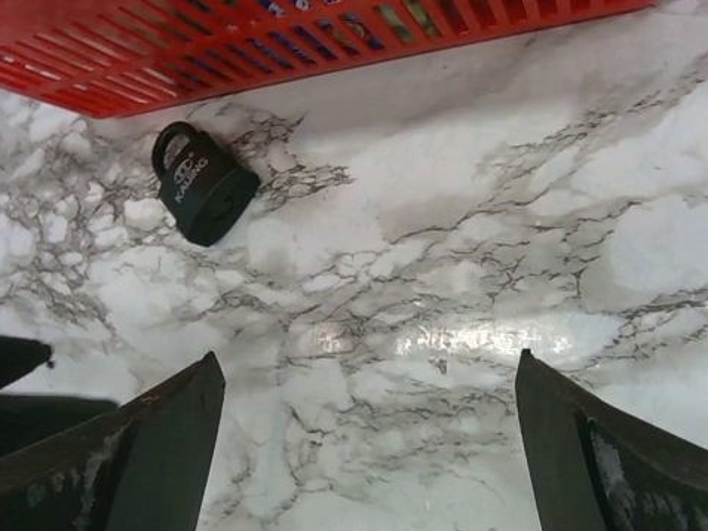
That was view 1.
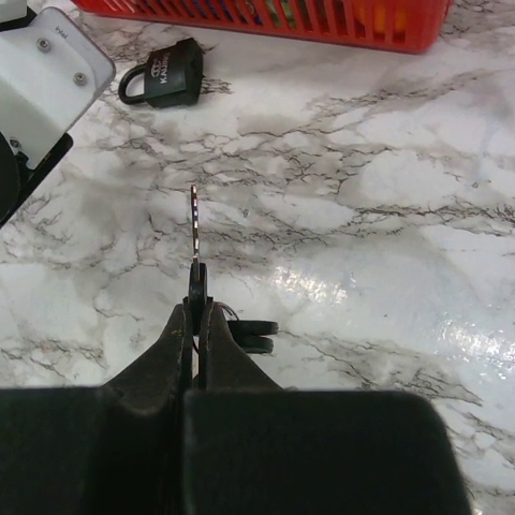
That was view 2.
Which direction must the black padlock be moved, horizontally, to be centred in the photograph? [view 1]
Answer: Right.
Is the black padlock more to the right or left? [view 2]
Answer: Left.
